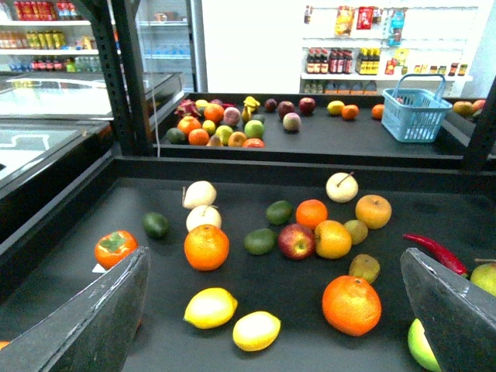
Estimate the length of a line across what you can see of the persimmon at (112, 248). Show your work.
True size ≈ 8.8 cm
Opposite edges: (96, 260), (131, 234)
Size in pixels = √((131 - 96)² + (260 - 234)²) = 44 px
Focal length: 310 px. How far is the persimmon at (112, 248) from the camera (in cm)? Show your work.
Depth = focal length · true size / size in pixels = 310 · 8.8 / 44 = 62.0 cm
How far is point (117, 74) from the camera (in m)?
0.880
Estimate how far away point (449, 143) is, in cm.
132.3
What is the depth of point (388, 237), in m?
0.763
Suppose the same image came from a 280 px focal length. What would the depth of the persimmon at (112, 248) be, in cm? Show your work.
Depth = focal length · true size / size in pixels = 280 · 8.8 / 44 = 56.0 cm
